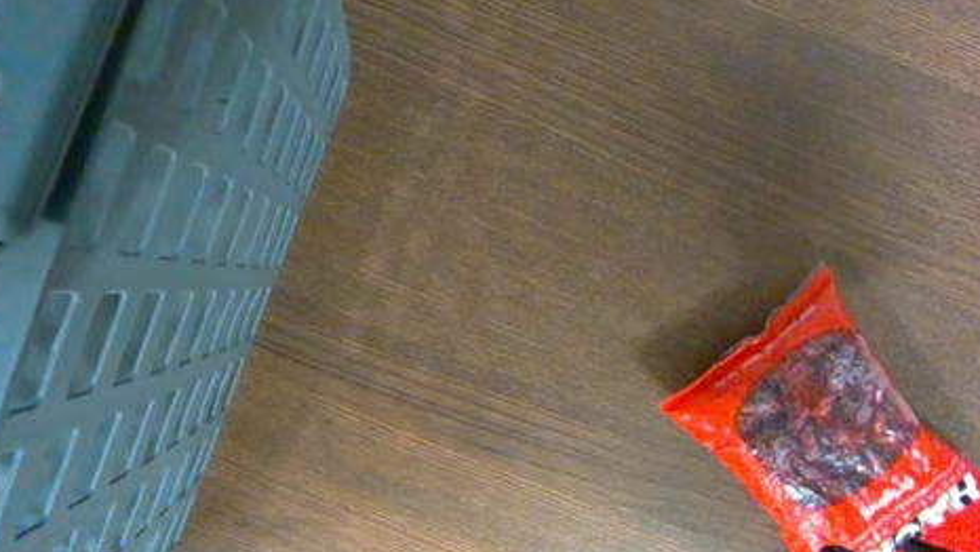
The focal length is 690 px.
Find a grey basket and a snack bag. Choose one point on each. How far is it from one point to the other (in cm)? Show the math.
Grey basket: at (22, 449), depth: about 14.5 cm
Snack bag: at (799, 411), depth: about 34.0 cm
Gap in the image plane: about 25.9 cm
Depth gap = 34.0 - 14.5 = 19.5 cm
Straight-line distance = sqrt(gap in the image plane^2 + depth gap^2) = sqrt(25.9^2 + 19.5^2) = 32.4 cm
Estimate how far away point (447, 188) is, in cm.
37.0
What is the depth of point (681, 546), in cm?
37.8
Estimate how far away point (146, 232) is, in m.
0.166
